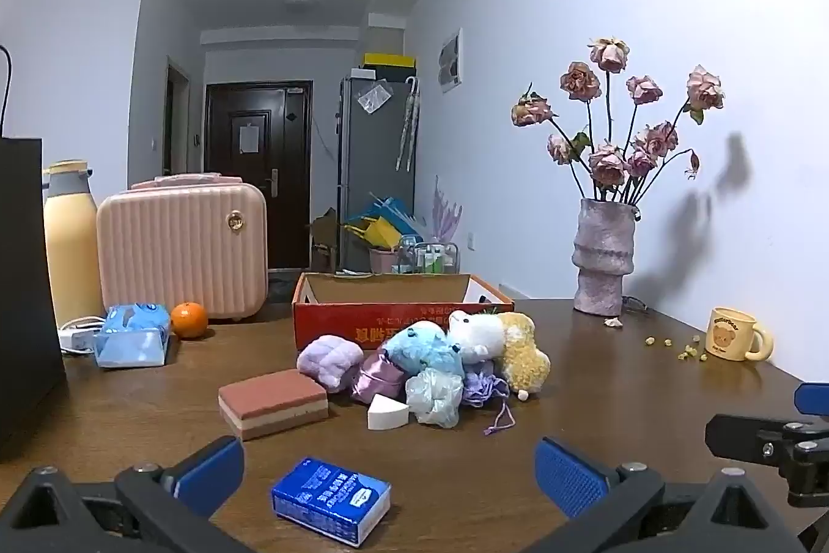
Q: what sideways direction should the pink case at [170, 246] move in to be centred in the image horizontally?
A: Right.
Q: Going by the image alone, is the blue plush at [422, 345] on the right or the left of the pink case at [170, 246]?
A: Right.
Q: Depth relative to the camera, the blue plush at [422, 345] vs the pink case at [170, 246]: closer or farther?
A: Closer.
